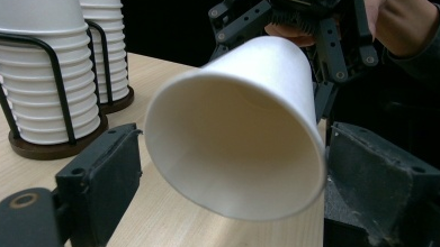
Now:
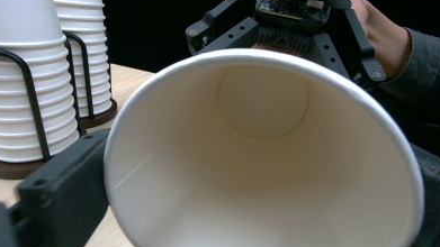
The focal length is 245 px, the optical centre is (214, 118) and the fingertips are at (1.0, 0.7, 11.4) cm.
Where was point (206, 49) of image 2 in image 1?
[225, 31]
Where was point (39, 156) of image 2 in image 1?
[66, 139]
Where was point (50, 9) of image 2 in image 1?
out of view
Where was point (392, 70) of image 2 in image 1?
[414, 46]
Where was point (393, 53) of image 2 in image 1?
[418, 29]
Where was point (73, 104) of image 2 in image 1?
[95, 91]
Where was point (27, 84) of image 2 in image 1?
[55, 71]
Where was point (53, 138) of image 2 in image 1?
[77, 122]
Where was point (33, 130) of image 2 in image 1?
[60, 114]
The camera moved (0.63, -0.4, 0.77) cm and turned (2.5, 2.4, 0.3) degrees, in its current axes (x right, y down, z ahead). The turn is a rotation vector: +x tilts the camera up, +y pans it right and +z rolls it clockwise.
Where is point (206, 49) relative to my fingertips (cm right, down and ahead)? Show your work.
Same point in image 1: (225, 31)
Lens distortion: small
With the camera's turn undone = (225, 31) rotated by (-2.5, -2.4, -0.3) degrees = (214, 43)
Disparity in x = 214 - 206 = 8 px, too small to triangulate
Estimated depth ≈ 14.9 cm
Right of the camera = (x - centre x) * depth / focal length = (206 - 214) * 14.9 / 245 = -0.5 cm
Down from the camera = (y - centre y) * depth / focal length = (49 - 118) * 14.9 / 245 = -4.2 cm
From the fingertips = (right, down, depth) - fingertips = (-0.5, -4.2, 14.9) - (1.0, 0.7, 11.4) = (-1.5, -4.9, 3.5) cm
If I closed now, would that point be between the fingertips? no
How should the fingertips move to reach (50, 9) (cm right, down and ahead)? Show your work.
Same point in image 1: out of view, so can't triangulate
Estimated depth ≈ 22.8 cm
Right of the camera ≈ -15.5 cm
Down from the camera ≈ -10.3 cm
From the fingertips = (right, down, depth) - fingertips = (-15.5, -10.3, 22.8) - (1.0, 0.7, 11.4) = (-16.5, -11.0, 11.4) cm
If I closed now, would that point be between the fingertips? no
